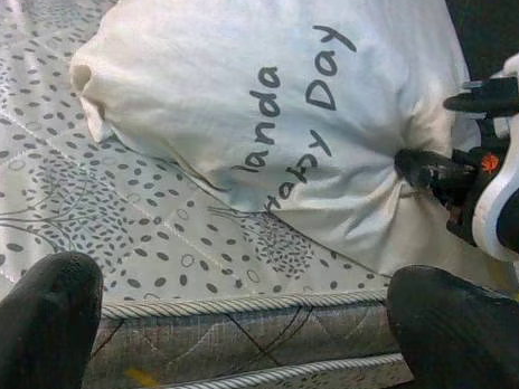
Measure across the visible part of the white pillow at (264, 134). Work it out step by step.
Actual size ≈ 25.3 cm
Endpoints: (92, 134), (451, 134)
Apparent size = 451 - 92 = 359 px
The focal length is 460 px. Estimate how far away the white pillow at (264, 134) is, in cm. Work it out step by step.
Depth = focal length × actual size / apparent size = 460 × 25.3 / 359 = 32.4 cm
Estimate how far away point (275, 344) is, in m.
0.319
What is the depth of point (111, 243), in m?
0.282
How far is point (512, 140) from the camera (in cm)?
24.0
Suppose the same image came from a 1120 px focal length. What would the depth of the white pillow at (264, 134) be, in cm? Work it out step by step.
Depth = focal length × actual size / apparent size = 1120 × 25.3 / 359 = 78.9 cm
